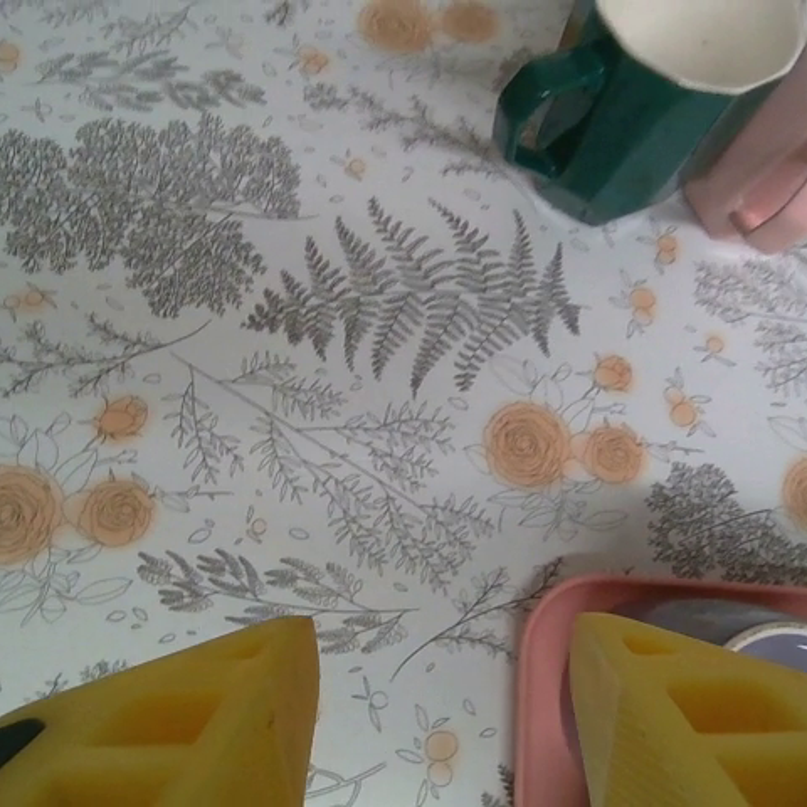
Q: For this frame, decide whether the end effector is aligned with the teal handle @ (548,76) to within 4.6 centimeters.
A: No
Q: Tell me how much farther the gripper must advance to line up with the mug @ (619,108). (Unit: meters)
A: About 0.203 meters along the axis.
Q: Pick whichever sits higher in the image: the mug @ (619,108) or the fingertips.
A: In the image, the mug @ (619,108) appears higher than the fingertips.
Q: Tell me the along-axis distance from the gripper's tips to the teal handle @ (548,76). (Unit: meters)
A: 0.191 meters from the fingertips.
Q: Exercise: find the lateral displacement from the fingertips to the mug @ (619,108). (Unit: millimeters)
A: Roughly 68 millimeters right.
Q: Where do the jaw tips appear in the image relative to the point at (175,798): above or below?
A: In the image, the jaw tips are above the point at (175,798).
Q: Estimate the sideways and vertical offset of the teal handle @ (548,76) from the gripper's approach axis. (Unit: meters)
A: It's 0.039 meters right and 0.076 meters up.
